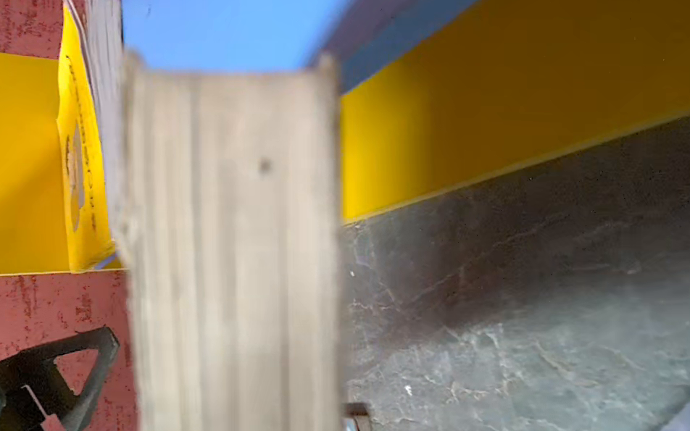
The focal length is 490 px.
The surface at column 54, row 401 lies at roughly 288 mm from the camera.
distance from the surface at column 535, row 219 to the surface at column 54, row 401 is roughly 302 mm
The distance from the camera to the surface at column 522, row 374 is 239 mm.
By my estimate, the surface at column 567, row 408 is 223 mm from the camera.
The depth at the surface at column 546, row 210 is 234 mm.
